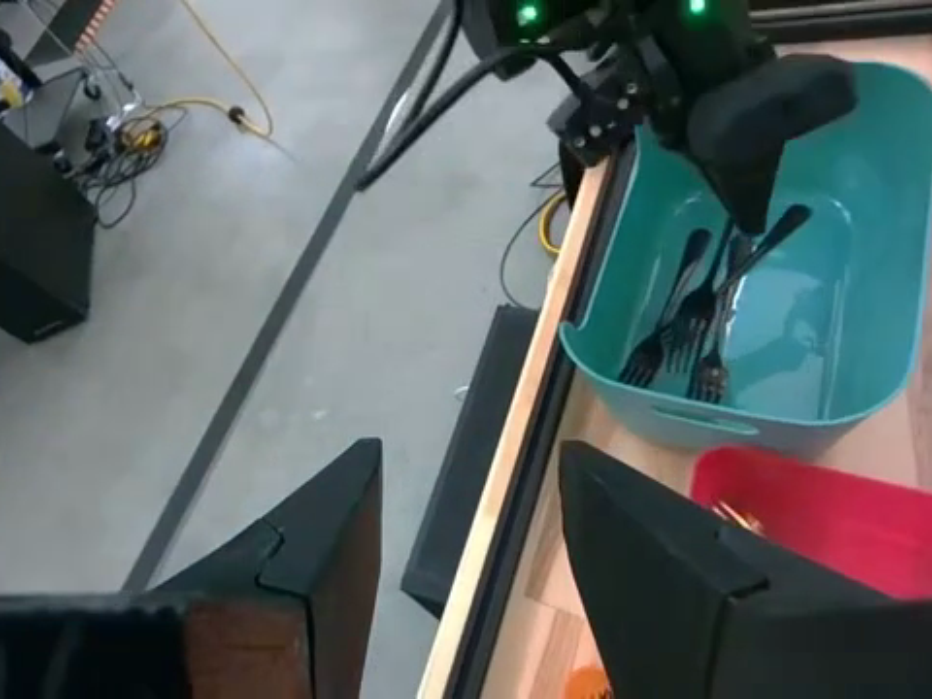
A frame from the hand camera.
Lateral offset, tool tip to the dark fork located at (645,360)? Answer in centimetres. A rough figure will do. That's 17 cm right.
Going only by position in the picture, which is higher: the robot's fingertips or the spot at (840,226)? The spot at (840,226) is higher in the picture.
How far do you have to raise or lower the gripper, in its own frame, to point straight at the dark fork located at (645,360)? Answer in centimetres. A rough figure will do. Shift 12 cm down.
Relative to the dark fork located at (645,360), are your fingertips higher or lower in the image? In the image, the fingertips appear lower than the dark fork located at (645,360).
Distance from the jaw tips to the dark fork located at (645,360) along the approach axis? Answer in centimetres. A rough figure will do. Around 36 cm forward.
